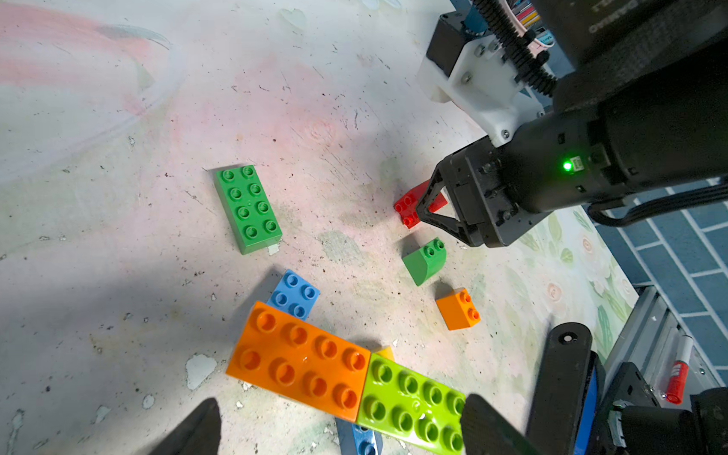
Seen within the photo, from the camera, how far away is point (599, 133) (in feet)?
0.496

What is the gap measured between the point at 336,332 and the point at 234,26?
318 millimetres

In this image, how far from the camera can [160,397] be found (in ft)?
0.558

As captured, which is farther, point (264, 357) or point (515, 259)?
point (515, 259)

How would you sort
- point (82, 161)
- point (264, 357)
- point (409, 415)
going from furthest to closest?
1. point (82, 161)
2. point (409, 415)
3. point (264, 357)

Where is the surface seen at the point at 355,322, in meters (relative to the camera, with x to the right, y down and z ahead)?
(-0.008, 0.079, 0.252)

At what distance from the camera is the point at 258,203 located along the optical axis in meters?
0.226

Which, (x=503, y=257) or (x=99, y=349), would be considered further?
(x=503, y=257)

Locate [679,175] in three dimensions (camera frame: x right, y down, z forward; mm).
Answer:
(130, -20, 131)

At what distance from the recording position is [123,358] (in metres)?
0.168

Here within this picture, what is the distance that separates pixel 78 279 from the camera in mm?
171

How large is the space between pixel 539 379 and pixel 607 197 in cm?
25.6

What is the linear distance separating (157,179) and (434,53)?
221mm

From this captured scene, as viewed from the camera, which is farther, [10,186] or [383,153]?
[383,153]

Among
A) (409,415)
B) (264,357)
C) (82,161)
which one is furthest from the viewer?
(82,161)

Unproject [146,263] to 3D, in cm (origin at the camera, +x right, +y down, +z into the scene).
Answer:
(-15.5, 2.4, 19.2)

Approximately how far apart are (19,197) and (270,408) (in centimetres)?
21.3

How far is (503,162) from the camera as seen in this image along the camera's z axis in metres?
0.196

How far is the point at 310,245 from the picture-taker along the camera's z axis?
0.258 metres

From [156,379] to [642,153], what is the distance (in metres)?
0.285

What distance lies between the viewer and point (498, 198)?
0.629ft

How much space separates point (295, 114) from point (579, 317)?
0.449 m

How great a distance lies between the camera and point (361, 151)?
1.084 feet
